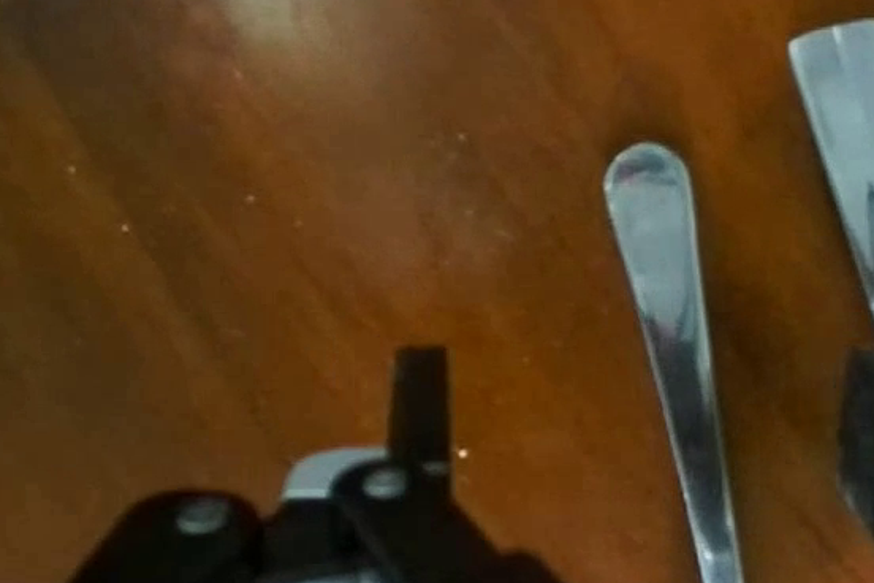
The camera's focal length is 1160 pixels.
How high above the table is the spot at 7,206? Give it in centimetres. 0 centimetres
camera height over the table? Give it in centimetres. 19 centimetres
